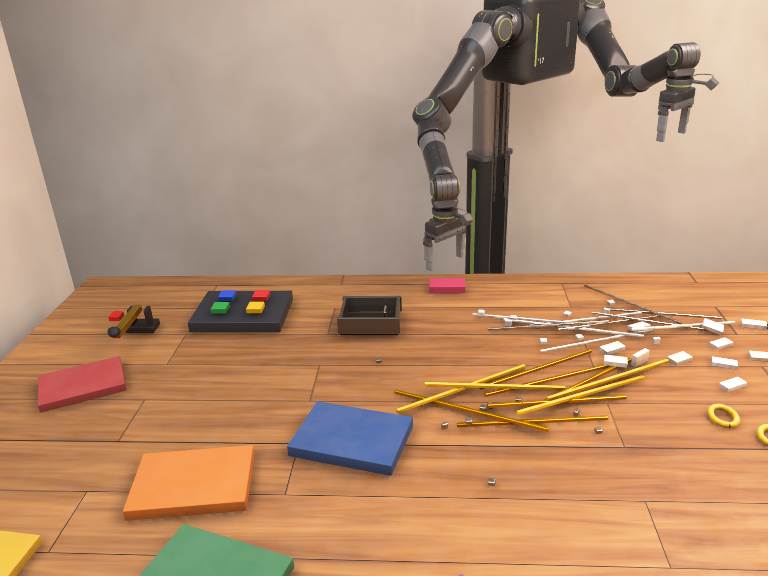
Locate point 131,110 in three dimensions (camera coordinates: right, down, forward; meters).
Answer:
(-1.053, -0.740, 2.809)

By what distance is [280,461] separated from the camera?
1.290m

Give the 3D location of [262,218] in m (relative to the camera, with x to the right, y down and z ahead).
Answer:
(-0.540, -0.309, 2.992)

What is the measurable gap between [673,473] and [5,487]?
1.231 meters

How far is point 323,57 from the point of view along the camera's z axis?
8.738 feet

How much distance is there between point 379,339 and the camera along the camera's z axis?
1677 mm

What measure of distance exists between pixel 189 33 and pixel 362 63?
0.691 meters

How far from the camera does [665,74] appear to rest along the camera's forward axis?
1.872 meters

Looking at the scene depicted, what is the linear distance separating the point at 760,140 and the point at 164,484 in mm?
2595

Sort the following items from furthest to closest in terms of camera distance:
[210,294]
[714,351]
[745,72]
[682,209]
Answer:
[682,209]
[745,72]
[210,294]
[714,351]

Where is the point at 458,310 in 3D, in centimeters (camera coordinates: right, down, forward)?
(19.8, 6.0, 179.4)

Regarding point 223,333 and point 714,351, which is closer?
point 714,351

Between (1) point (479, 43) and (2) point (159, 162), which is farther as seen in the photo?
(2) point (159, 162)

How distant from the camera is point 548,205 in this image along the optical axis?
2880 millimetres

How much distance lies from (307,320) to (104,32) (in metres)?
1.685

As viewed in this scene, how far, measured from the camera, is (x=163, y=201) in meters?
2.986

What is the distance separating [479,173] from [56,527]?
5.907ft

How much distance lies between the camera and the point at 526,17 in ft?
6.658

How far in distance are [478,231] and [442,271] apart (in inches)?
20.09

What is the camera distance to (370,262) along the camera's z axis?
3.056 metres

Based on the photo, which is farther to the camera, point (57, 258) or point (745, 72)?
point (745, 72)

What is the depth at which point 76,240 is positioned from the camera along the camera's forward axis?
122.11 inches

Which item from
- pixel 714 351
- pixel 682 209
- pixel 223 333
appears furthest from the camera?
pixel 682 209
